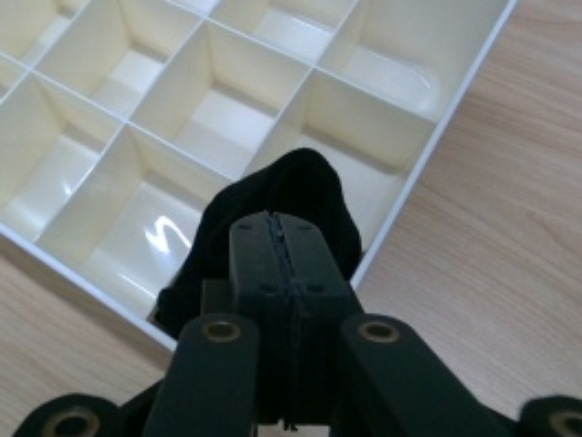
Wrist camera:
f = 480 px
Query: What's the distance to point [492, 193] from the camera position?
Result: About 24.8 cm
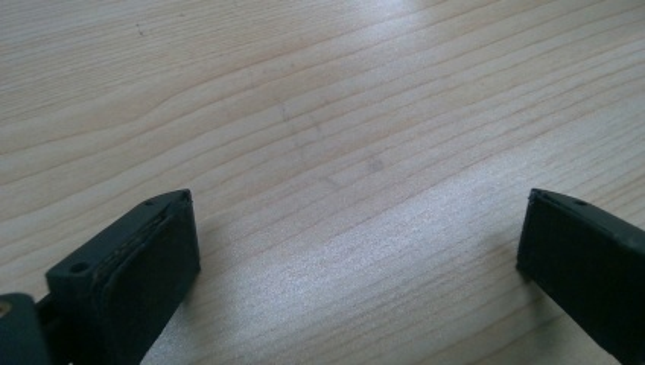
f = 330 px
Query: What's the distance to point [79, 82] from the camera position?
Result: About 12.9 cm
